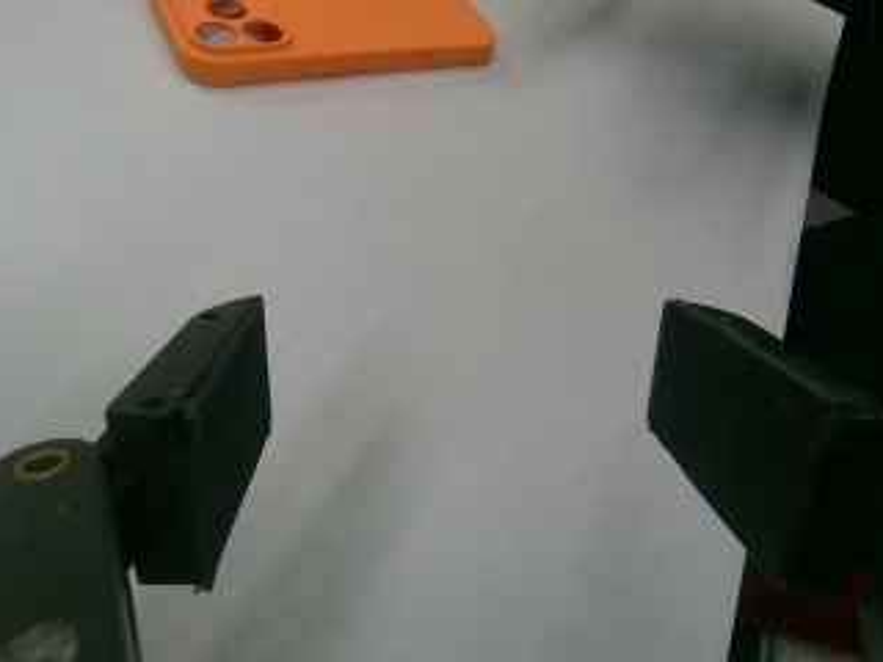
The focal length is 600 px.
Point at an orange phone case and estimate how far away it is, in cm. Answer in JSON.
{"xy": [244, 42], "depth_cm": 24.2}
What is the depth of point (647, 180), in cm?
27.3
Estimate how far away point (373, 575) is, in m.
0.15
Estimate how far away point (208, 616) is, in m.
0.14
